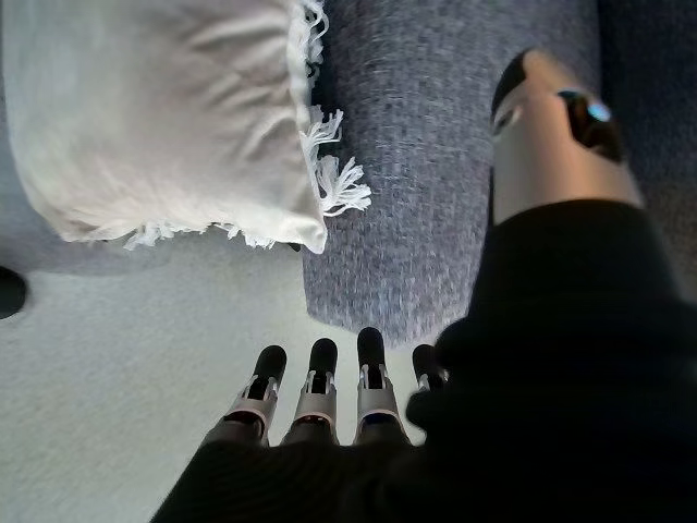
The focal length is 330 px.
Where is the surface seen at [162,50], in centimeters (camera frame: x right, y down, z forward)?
(-11.2, -13.2, 20.6)

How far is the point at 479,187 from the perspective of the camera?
304 millimetres

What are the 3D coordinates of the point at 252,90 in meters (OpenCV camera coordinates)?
(-0.058, -0.110, 0.211)

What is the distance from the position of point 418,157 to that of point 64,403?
55.4 centimetres

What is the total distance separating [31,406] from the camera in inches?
17.00

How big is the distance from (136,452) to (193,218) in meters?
0.461

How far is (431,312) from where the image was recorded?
11.78 inches

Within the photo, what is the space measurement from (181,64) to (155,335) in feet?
1.423

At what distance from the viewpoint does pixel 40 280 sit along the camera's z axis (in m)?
0.429

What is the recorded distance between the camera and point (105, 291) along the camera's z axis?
47.2 cm

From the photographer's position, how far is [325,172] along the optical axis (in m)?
0.273

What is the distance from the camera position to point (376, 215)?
27.7cm

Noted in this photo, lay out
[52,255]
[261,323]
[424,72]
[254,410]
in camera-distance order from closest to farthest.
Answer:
1. [254,410]
2. [424,72]
3. [52,255]
4. [261,323]

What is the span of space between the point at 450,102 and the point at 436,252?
0.399 ft

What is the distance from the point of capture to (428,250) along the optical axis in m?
0.284

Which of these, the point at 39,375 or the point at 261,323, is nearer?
the point at 39,375

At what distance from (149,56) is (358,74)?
0.148 metres

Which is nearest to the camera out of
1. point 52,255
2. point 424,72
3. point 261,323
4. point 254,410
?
point 254,410

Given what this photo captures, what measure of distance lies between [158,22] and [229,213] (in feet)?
0.395

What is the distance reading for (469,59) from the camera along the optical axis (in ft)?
0.908

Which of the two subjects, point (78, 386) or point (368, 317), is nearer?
point (368, 317)

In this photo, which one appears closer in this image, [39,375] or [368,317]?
[368,317]

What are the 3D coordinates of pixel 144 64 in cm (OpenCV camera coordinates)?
(-12.6, -12.6, 21.1)
